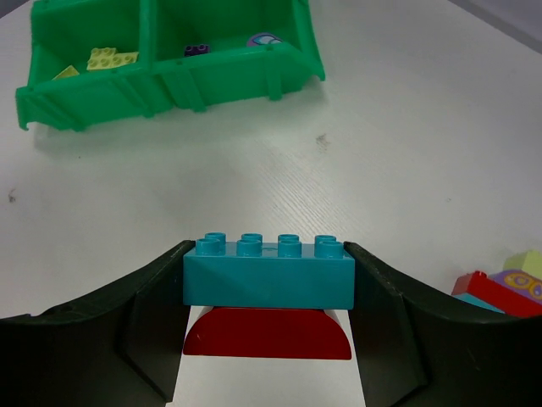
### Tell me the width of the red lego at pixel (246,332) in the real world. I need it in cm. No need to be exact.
around 2 cm

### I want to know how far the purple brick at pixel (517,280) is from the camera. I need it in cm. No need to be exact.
around 27 cm

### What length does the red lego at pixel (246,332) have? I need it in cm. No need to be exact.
around 6 cm

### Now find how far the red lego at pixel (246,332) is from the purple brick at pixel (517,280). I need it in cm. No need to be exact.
around 25 cm

